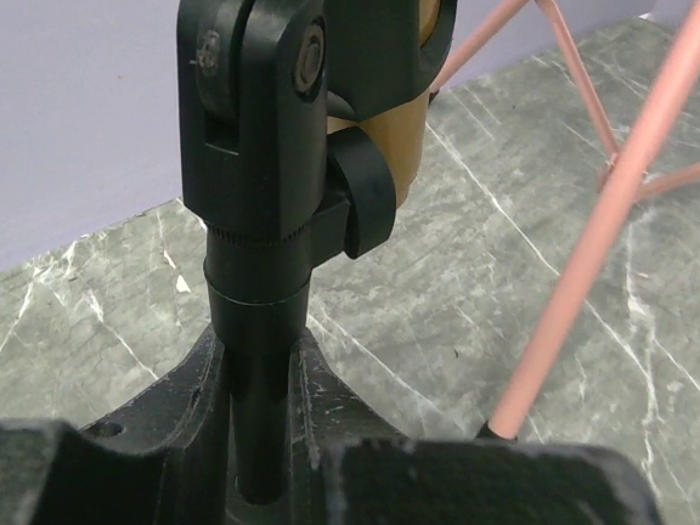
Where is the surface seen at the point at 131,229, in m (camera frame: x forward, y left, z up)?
(0.390, 0.169, 0.026)

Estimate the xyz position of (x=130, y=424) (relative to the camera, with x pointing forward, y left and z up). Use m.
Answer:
(0.075, 0.033, -0.024)

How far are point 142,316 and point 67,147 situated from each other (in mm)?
130

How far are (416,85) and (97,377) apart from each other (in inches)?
10.54

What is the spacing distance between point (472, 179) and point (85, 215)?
0.995 ft

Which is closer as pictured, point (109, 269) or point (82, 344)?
point (82, 344)

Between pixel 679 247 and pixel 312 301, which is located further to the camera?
pixel 679 247

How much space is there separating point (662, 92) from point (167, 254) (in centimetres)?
30.2

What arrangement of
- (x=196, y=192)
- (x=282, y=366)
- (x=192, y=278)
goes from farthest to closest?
(x=192, y=278) → (x=282, y=366) → (x=196, y=192)

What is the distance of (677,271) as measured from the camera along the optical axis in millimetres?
370

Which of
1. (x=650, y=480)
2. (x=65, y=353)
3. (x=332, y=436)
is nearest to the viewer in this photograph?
(x=332, y=436)

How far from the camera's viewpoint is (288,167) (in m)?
0.091

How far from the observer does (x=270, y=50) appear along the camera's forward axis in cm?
7.8

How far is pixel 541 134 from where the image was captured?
1.570 ft

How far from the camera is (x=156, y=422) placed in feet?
0.250

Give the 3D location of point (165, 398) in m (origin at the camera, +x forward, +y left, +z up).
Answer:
(0.087, 0.032, -0.024)

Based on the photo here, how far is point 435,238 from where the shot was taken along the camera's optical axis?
38.8 cm

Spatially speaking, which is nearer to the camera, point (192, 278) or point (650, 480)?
point (650, 480)

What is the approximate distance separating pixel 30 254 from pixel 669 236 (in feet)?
1.511

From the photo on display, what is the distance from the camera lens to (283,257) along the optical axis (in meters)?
0.105

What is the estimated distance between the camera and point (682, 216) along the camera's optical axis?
40.8 cm

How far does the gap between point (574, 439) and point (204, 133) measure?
0.269 metres

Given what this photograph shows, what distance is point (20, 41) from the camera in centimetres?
29.2
